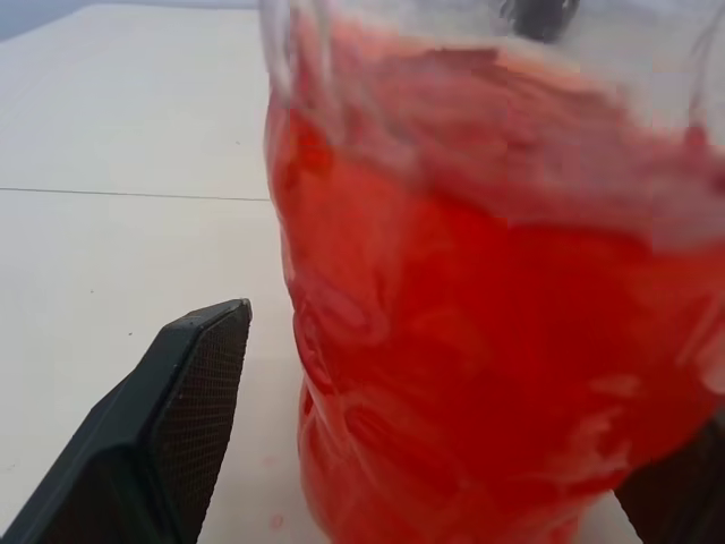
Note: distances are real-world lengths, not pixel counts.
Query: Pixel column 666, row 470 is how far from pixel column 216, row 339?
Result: 3.0 inches
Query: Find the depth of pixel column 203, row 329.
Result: 3.0 inches
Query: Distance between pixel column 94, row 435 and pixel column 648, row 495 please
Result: 3.3 inches
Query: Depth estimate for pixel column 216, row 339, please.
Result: 3.1 inches
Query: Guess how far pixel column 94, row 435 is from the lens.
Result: 2.3 inches
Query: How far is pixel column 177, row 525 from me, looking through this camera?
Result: 2.5 inches
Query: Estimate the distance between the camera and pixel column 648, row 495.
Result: 2.8 inches
